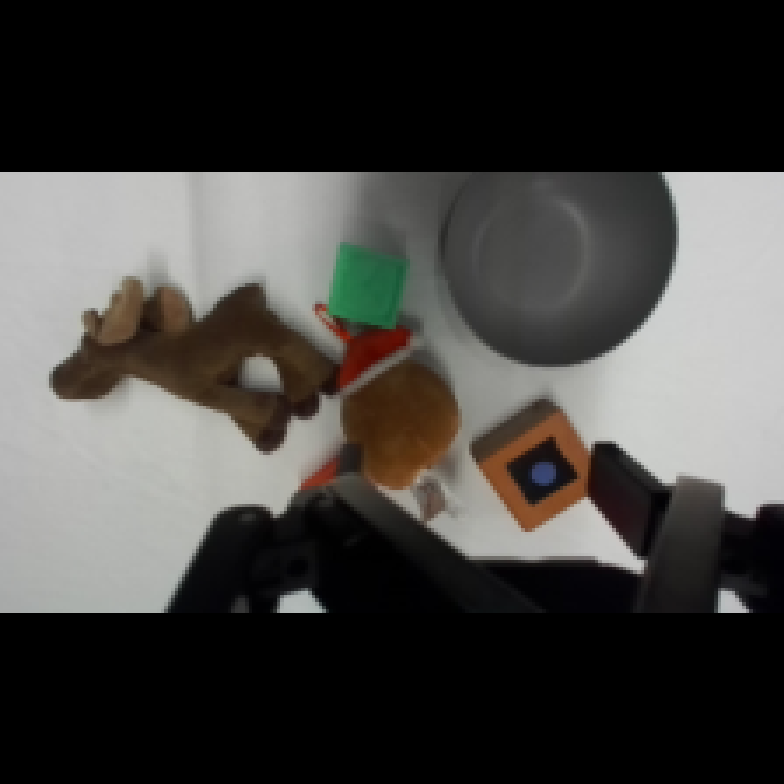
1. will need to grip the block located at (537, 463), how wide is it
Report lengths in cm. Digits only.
8.5
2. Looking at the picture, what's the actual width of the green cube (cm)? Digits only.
5.5
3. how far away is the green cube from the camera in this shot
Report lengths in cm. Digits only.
33.6
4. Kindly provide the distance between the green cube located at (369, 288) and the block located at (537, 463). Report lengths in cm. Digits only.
21.6
